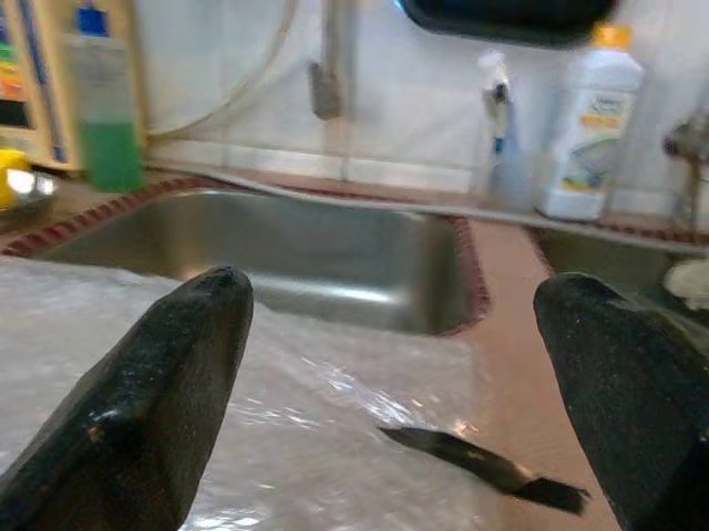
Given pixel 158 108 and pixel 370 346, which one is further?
pixel 158 108

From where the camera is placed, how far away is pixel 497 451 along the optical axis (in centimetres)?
21.0

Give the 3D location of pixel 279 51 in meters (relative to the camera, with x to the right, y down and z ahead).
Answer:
(-0.101, -0.293, 0.625)

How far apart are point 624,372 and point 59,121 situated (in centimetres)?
62.4

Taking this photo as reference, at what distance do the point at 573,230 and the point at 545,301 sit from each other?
1.607 feet

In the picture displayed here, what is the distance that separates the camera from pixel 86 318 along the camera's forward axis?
25.9 cm

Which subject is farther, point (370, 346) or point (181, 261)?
point (181, 261)

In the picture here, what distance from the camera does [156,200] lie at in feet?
1.911

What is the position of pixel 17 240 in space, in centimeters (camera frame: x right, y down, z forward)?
(-30.6, -1.7, 40.6)

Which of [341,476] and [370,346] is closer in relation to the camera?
[341,476]

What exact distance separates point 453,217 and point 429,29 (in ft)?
0.832

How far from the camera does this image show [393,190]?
64.5 centimetres

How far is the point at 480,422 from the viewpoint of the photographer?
0.222 meters

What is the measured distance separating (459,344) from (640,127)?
49.5cm

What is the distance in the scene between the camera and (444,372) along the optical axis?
0.821 feet

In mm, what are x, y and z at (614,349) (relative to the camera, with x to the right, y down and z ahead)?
(44, 15, 74)

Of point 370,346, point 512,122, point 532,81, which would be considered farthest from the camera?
point 532,81

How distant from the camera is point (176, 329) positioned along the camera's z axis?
0.069m

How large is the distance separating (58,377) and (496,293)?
12.22 inches

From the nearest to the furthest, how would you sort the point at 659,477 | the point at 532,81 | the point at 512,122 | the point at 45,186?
1. the point at 659,477
2. the point at 45,186
3. the point at 512,122
4. the point at 532,81

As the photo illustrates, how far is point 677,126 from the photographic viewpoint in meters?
0.578

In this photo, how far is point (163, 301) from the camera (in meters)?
0.077

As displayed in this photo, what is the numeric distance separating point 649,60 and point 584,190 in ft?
0.605
